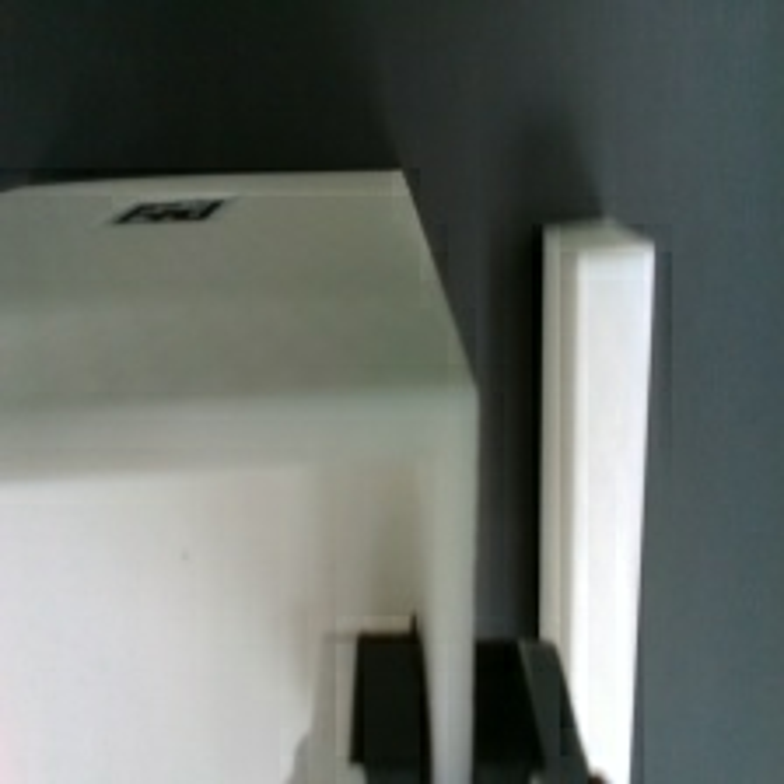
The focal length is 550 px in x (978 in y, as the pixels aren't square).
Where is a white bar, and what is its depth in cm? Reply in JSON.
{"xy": [596, 274], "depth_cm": 14.8}
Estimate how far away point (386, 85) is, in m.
0.166
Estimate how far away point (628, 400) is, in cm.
15.4
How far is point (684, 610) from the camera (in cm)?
20.1
